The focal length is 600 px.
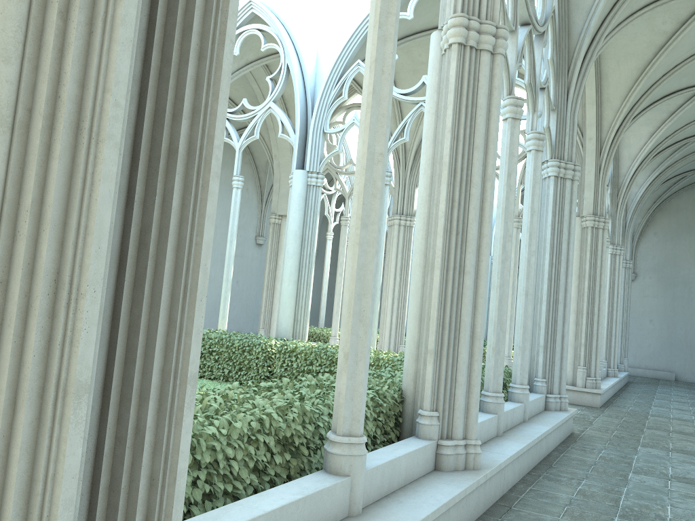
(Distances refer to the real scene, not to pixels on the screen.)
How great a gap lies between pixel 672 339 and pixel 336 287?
1500 centimetres

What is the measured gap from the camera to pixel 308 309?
11174 millimetres

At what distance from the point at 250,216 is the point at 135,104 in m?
21.2

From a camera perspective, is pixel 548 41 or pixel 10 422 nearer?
pixel 10 422

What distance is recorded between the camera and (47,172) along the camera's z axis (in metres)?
1.57

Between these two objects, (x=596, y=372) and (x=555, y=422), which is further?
(x=596, y=372)

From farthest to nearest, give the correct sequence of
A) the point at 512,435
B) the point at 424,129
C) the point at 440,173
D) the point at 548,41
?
the point at 548,41 > the point at 512,435 > the point at 424,129 > the point at 440,173

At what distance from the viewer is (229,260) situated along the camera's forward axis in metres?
12.2

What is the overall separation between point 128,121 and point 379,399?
347 centimetres

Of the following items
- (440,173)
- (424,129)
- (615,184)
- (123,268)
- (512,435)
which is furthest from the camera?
(615,184)

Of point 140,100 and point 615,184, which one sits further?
point 615,184

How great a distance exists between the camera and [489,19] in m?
5.22

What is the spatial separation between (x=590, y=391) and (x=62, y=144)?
1284 centimetres

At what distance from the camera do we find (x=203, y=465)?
3051 mm

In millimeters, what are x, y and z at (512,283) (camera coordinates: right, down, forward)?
(3835, 528, 13966)

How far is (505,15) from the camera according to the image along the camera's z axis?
21.1ft

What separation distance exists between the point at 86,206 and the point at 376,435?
3552 millimetres

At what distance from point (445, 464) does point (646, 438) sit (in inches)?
238

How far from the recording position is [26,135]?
5.19ft

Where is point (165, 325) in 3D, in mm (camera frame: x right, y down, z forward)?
(-577, 206, 1912)

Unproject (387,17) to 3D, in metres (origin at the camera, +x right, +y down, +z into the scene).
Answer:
(0.25, -1.51, 3.75)

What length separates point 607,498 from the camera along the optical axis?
223 inches

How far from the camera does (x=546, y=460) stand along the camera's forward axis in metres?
7.06
